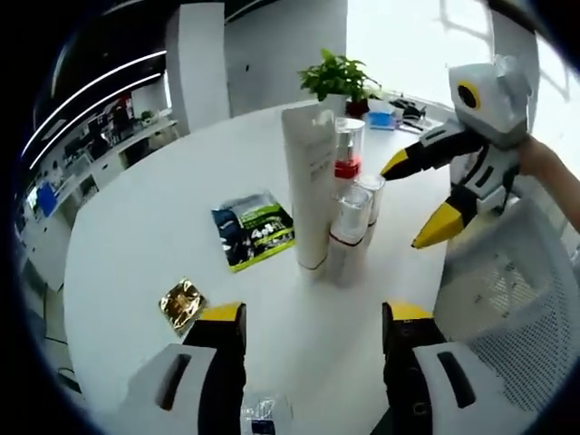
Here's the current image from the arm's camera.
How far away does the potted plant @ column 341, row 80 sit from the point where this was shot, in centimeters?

69.5 cm

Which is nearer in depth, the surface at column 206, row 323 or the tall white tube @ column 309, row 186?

the surface at column 206, row 323

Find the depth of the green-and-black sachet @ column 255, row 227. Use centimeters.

28.9 cm

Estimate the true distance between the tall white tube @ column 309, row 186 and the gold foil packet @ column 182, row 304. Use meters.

0.218 m

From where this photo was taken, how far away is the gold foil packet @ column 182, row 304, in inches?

7.6 in

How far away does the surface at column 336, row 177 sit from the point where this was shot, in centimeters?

16.9 cm

